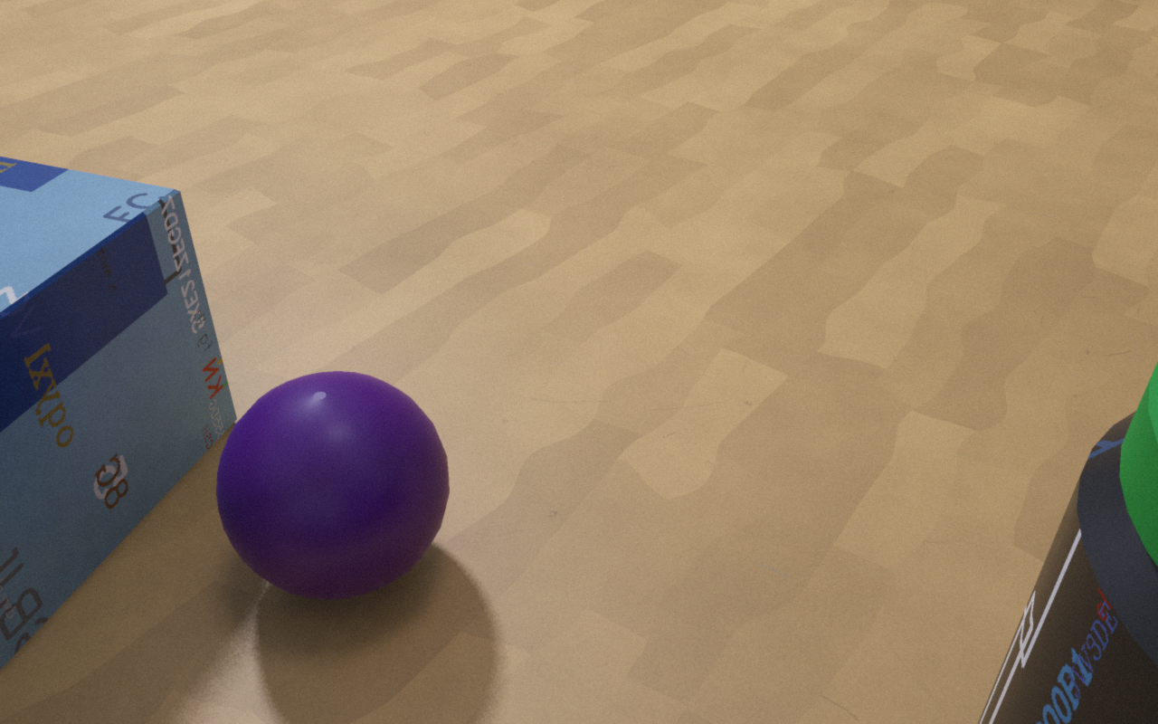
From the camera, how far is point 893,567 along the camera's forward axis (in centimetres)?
23.7

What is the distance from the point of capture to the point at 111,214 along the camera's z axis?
0.22m

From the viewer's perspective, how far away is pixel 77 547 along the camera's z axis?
226 millimetres

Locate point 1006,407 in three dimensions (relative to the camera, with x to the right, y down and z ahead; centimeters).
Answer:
(11.8, 1.3, 28.3)

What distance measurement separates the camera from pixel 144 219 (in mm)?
225

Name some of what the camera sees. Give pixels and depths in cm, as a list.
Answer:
- ball [332, 485]: 19.8 cm

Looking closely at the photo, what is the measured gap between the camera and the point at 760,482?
10.18 inches

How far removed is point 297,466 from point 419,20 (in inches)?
15.26

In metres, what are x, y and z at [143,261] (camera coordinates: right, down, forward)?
(-0.096, -0.022, 0.227)

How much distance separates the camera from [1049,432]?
10.84 inches

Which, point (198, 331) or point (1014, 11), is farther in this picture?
point (1014, 11)

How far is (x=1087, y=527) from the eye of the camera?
0.443 feet

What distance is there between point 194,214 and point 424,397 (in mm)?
140

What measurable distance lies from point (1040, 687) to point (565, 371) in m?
0.17

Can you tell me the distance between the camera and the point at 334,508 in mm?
198

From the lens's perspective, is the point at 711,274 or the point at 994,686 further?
the point at 711,274

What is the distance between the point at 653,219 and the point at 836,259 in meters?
0.07

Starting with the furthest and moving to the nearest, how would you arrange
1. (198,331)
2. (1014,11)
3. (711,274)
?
(1014,11) → (711,274) → (198,331)
